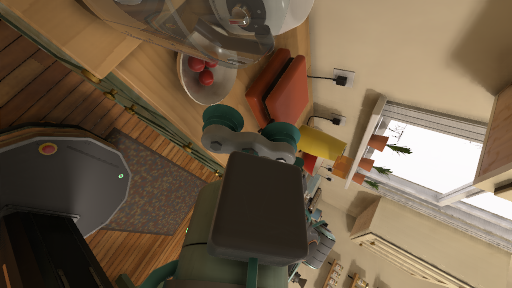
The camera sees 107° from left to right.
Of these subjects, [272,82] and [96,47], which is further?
[272,82]

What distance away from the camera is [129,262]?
1.548 metres

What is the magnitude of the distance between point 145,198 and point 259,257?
5.418ft

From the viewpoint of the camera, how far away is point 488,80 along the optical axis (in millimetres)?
532

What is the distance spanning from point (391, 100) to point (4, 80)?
1503 mm

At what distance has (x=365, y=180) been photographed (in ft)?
4.499

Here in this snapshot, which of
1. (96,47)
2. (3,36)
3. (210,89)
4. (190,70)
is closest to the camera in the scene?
(96,47)

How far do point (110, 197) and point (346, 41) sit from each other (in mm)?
1256

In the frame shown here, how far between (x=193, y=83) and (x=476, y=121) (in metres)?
0.903

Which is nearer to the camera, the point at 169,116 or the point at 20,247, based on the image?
the point at 169,116

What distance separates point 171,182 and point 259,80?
54.06 inches

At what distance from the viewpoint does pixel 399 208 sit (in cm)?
150.6

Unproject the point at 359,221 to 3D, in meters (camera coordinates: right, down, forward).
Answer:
(1.209, 0.906, 2.228)

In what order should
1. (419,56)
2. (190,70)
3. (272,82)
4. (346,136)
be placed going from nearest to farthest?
1. (190,70)
2. (272,82)
3. (419,56)
4. (346,136)

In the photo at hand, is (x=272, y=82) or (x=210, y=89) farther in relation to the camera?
(x=272, y=82)

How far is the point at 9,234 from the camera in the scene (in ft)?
2.010

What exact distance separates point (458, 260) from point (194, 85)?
6.403 feet

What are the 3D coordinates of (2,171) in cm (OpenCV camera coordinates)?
(-85.0, 9.2, 64.0)

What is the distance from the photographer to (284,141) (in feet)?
0.461

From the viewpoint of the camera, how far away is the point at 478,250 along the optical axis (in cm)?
127.4

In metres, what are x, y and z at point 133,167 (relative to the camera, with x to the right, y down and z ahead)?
(-0.816, 0.157, 1.270)

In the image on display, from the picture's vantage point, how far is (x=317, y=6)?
0.615 meters

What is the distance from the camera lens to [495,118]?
508 millimetres
